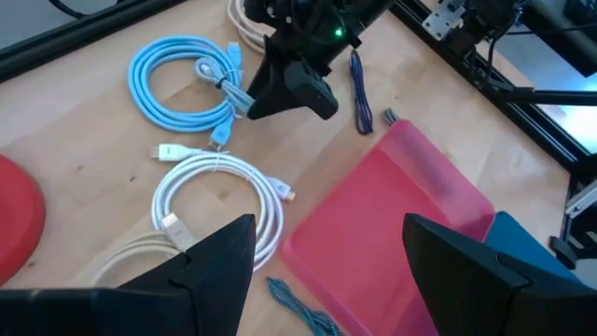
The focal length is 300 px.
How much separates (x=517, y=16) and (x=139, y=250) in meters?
0.712

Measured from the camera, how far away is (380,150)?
1.523 ft

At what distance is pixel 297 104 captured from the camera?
0.334 meters

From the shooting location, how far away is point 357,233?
0.397 m

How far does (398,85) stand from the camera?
54.5 centimetres

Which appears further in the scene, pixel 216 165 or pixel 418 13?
pixel 418 13

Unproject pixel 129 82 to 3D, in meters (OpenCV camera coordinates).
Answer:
(-0.203, -0.104, 0.352)

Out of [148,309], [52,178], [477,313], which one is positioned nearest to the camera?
[148,309]

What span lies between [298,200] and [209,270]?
32.2cm

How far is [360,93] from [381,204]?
0.183 meters

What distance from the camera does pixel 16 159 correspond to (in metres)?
0.296

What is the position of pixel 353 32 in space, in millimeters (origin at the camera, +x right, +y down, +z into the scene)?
(51, -137, 298)

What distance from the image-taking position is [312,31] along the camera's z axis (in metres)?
0.291

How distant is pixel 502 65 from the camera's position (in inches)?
26.29

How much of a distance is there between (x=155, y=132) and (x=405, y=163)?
353 mm

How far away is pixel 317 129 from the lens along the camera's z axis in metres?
0.442

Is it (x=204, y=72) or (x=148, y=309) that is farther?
(x=204, y=72)

